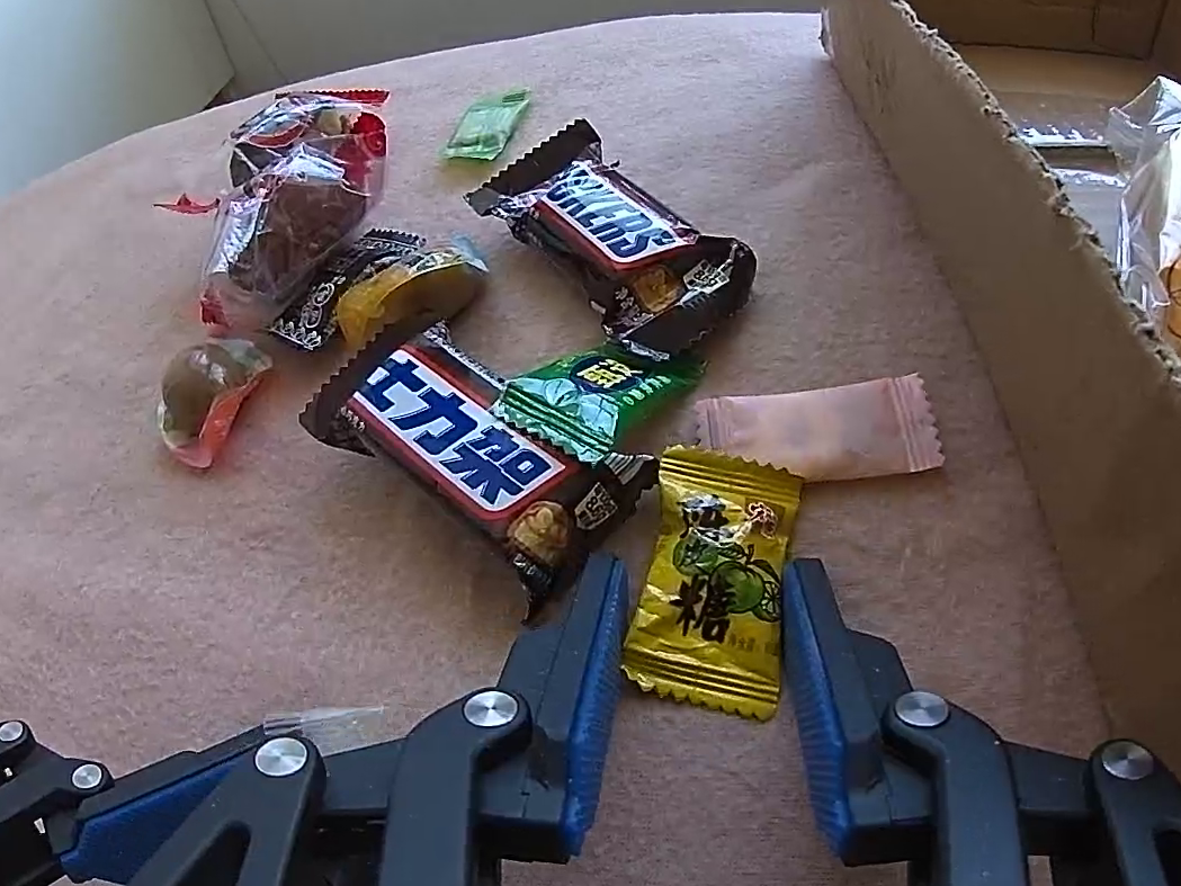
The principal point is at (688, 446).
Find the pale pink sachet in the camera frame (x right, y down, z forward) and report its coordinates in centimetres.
(3.3, 0.6, 13.8)

